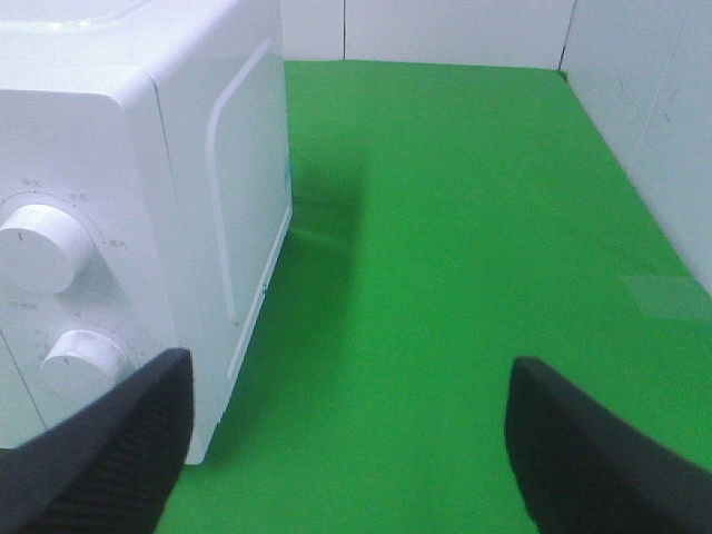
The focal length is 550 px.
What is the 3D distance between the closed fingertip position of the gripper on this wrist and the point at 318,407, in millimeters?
290

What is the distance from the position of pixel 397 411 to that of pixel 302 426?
6.8 cm

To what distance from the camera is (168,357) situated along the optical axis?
4.23 inches

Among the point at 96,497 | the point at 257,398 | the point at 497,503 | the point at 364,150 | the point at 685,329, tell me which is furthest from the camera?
the point at 364,150

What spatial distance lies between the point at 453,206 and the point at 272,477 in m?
0.36

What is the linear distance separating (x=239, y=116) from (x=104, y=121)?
0.485 feet

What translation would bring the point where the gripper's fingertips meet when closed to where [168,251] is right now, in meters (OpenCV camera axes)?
(-0.089, -0.029, 0.143)

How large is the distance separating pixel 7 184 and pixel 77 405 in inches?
5.58

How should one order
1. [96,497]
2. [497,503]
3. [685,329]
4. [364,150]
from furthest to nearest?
[364,150], [685,329], [497,503], [96,497]

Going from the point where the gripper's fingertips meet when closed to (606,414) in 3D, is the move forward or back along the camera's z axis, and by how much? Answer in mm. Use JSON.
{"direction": "back", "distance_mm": 27}

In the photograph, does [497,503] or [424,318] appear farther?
[424,318]

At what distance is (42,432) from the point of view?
1.100 ft

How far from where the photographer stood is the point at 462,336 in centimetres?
45.6

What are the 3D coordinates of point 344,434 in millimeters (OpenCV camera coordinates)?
(-8, 127, 380)

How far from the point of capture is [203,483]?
350 millimetres

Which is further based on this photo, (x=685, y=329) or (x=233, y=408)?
(x=685, y=329)

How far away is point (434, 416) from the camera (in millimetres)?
393

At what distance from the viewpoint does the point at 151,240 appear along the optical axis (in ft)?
0.81

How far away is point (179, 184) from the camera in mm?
269

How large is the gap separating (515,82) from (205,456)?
769 millimetres

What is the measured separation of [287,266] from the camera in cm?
52.4

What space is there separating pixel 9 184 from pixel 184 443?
0.18 metres

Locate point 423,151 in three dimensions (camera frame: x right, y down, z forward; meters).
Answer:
(0.086, -0.122, 0.710)

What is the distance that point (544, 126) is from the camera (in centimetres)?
77.5

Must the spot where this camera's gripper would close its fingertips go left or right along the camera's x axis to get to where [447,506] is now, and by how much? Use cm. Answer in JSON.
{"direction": "right", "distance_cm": 5.5}

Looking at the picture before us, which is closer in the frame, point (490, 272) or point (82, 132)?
point (82, 132)

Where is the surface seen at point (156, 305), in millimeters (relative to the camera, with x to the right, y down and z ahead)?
(-97, 28, 270)
